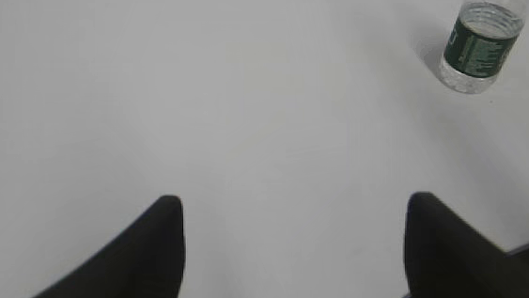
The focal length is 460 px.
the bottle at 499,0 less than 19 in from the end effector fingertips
yes
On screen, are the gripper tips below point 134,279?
no
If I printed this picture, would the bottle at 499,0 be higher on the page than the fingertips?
yes
